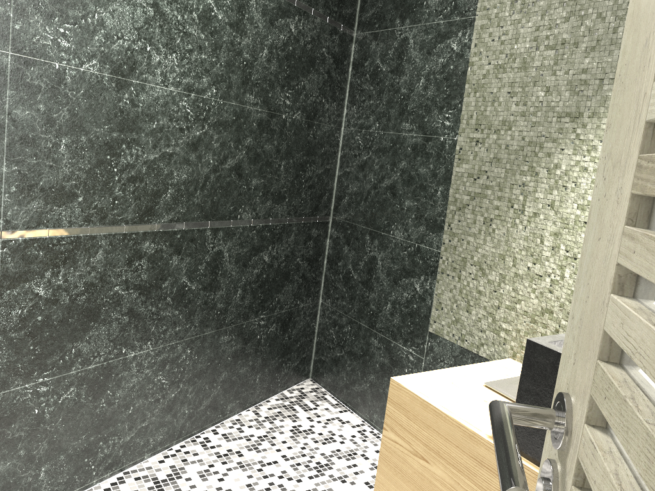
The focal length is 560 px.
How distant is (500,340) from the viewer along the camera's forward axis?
2.34m

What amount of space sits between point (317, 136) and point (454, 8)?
3.45 ft

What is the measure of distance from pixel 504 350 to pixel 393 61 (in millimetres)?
1681

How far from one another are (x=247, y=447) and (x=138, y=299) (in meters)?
0.94

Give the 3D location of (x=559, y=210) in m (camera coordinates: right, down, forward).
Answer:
(0.91, -0.14, 2.09)

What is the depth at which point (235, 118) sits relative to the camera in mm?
2692

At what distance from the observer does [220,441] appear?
286 cm

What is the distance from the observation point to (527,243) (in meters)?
2.22

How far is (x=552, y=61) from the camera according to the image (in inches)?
84.1

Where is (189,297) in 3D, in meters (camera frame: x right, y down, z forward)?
(-0.62, 0.24, 2.68)

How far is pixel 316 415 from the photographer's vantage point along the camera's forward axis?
3.23 m

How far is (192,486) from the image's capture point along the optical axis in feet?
8.18

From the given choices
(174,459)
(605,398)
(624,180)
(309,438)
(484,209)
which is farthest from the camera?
(309,438)

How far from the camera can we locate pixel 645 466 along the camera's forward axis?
0.36m

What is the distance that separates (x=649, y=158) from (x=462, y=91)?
2260 millimetres

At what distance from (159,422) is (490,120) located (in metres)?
2.02

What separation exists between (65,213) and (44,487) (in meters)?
1.03

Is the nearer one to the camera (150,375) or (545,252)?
(545,252)

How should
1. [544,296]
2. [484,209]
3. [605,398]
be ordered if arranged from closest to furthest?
1. [605,398]
2. [544,296]
3. [484,209]

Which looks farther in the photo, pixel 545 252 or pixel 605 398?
pixel 545 252

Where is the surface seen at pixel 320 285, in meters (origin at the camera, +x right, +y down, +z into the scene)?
(-0.04, 0.25, 3.61)

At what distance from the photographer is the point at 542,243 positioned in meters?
2.16

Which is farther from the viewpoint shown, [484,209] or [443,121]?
[443,121]
